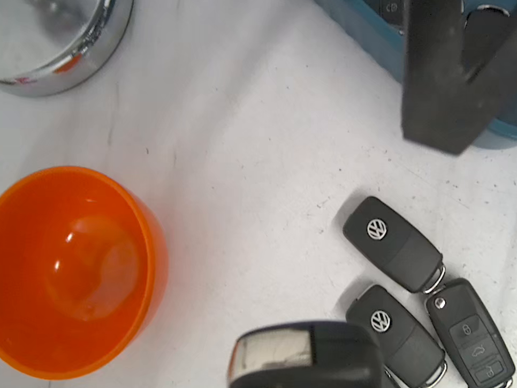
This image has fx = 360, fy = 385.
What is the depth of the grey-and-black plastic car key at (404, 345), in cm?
21.6
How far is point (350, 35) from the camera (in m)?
0.250
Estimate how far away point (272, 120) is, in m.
0.254
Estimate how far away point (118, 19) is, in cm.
26.2
